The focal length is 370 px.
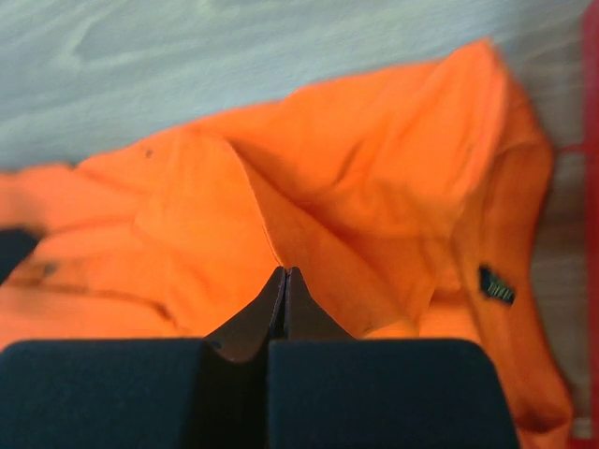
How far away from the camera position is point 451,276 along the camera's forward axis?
0.19 m

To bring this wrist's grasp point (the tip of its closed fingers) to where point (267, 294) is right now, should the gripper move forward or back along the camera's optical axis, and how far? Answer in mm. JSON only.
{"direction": "back", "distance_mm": 36}

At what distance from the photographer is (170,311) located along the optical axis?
9.75 inches

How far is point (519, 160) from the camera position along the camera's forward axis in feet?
0.55

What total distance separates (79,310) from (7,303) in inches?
3.32

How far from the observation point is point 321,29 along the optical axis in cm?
19.3

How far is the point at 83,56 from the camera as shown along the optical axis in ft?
0.80

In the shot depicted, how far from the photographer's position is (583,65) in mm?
160

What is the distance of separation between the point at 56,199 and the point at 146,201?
0.257 feet

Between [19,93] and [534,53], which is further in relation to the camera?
[19,93]

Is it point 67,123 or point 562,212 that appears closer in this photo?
point 562,212

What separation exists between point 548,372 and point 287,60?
0.21 m

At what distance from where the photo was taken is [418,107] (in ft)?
0.50

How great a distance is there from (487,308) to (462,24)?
13.9cm

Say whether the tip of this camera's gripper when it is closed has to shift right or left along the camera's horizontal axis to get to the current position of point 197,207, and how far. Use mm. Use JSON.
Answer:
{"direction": "left", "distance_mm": 56}

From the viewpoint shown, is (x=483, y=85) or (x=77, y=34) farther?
(x=77, y=34)

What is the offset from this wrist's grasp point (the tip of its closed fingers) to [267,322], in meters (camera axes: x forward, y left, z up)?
(-0.058, 0.003, -0.004)

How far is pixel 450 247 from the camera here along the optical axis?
0.18 metres

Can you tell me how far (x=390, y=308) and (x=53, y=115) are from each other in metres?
0.27

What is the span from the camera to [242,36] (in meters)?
0.21

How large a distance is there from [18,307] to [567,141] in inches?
16.01

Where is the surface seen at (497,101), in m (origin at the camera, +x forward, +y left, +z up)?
(0.142, -0.076, 0.049)

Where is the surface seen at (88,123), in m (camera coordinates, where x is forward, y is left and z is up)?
(0.253, 0.149, 0.072)

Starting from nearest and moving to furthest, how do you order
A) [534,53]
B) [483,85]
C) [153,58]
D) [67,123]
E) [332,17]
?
[483,85]
[534,53]
[332,17]
[153,58]
[67,123]

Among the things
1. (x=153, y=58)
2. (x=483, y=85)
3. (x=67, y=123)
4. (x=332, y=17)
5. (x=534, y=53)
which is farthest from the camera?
(x=67, y=123)

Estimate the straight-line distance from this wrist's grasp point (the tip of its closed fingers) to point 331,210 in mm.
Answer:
58

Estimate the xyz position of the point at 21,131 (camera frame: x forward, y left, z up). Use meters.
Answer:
(0.275, 0.213, 0.072)
